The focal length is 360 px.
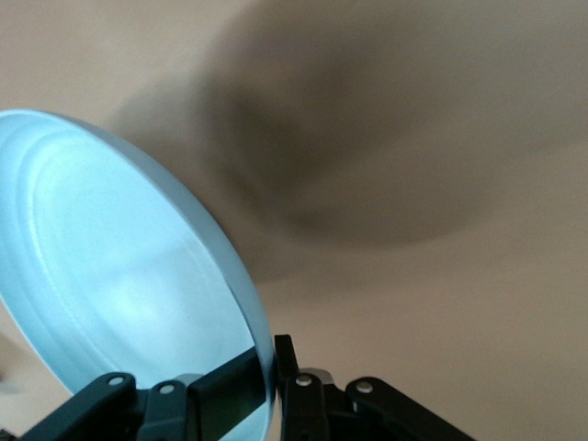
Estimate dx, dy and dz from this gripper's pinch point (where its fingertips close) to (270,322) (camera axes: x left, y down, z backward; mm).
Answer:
(15, 39, -188)

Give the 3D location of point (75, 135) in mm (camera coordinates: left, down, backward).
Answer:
(95, -37, -151)

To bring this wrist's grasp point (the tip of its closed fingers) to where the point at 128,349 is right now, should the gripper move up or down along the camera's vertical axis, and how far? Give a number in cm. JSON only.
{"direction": "down", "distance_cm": 2.3}

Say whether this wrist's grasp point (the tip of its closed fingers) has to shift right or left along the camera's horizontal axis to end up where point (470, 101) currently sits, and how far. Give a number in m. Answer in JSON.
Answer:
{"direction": "right", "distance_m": 0.113}

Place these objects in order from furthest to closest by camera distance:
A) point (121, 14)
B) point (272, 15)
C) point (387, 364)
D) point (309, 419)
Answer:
1. point (387, 364)
2. point (121, 14)
3. point (272, 15)
4. point (309, 419)

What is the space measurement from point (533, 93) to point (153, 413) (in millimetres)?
235

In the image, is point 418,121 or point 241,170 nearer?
point 418,121

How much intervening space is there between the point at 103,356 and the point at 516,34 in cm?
31.1

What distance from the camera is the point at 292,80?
22.8 centimetres

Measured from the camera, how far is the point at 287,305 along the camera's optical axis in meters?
0.33

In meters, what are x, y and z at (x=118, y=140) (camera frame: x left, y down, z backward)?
(0.066, -0.030, -0.130)

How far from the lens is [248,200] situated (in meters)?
0.28

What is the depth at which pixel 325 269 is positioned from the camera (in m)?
0.29

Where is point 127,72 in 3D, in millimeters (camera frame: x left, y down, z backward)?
(126, -112, -263)

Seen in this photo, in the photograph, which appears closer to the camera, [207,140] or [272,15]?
[272,15]

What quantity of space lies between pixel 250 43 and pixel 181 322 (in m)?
0.18

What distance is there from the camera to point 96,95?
0.924 feet

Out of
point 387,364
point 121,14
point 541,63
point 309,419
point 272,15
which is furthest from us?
point 387,364

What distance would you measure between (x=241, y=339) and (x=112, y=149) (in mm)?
104

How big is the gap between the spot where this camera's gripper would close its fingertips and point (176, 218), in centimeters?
7.6

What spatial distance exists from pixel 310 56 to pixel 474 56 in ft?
0.31

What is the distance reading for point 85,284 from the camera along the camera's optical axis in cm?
21.8

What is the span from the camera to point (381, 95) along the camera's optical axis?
0.22 metres

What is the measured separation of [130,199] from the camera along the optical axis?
0.17 metres

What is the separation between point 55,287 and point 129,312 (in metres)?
0.05

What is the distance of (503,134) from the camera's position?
211 millimetres

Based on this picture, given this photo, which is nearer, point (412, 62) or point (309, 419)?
point (309, 419)
